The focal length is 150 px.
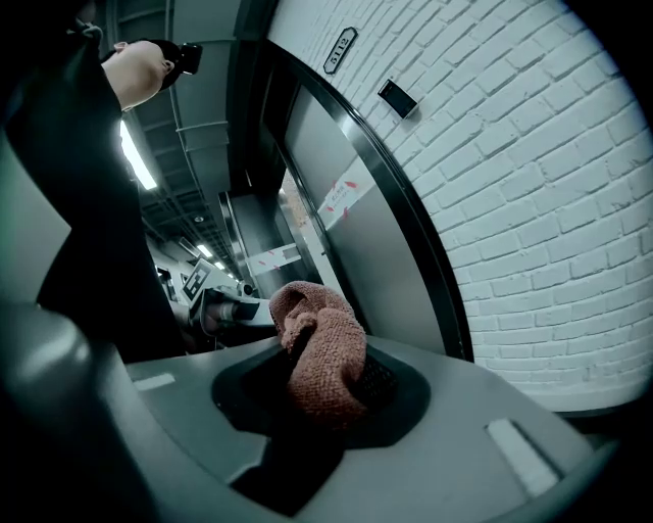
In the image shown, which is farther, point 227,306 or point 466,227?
point 466,227

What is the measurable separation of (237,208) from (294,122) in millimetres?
1419

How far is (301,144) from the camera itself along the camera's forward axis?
122.1cm

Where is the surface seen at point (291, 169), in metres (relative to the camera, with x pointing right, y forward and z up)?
(-0.354, 1.409, 0.917)

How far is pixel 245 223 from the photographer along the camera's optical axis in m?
2.02

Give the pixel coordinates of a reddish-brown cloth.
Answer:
(320, 347)

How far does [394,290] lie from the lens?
912 millimetres

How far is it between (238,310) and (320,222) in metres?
1.30

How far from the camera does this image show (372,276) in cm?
104.7

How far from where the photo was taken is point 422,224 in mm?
442

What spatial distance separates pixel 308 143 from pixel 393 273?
1.23 m

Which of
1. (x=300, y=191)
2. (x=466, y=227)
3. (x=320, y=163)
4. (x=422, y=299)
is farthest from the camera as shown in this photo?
(x=300, y=191)

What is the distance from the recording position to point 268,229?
7.125ft

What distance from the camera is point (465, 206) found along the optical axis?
1.112 ft

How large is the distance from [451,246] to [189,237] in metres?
5.60

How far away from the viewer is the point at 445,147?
318mm

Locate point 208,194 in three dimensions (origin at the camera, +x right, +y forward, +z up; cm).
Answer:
(-221.7, 236.5, 122.7)

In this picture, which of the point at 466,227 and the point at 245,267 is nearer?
the point at 466,227
